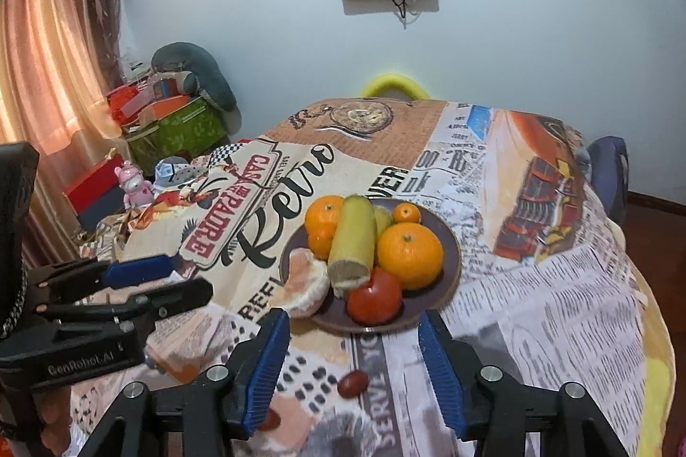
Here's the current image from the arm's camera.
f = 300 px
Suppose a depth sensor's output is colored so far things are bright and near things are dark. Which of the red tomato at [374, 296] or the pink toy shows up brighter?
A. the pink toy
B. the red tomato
A. the pink toy
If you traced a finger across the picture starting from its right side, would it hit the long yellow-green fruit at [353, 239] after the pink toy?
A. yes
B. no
B. no
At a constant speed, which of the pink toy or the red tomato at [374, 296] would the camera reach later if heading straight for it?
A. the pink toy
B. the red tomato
A. the pink toy
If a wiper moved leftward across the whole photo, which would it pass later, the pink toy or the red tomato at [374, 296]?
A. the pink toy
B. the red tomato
A. the pink toy
